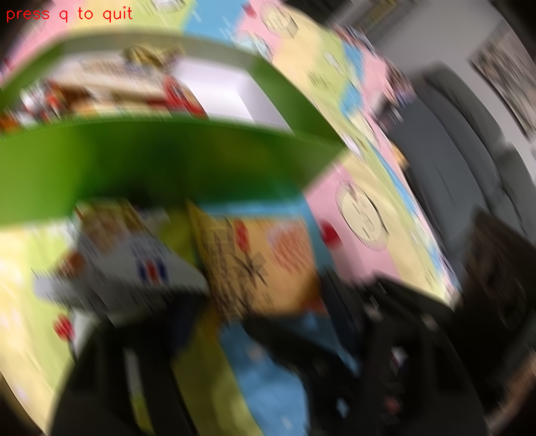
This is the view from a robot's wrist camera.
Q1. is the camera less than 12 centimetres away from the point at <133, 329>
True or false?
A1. true

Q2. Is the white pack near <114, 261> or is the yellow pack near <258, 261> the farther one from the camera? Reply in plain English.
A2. The yellow pack is farther.

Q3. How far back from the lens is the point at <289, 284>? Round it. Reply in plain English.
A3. Estimated at 11 centimetres.

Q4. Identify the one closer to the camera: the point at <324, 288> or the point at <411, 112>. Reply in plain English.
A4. Closer: the point at <324, 288>

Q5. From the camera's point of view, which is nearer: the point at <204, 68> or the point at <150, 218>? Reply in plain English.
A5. The point at <150, 218> is nearer.

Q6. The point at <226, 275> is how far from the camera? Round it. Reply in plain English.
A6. 10 centimetres or so.

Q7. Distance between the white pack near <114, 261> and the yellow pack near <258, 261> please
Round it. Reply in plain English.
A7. ~7 centimetres

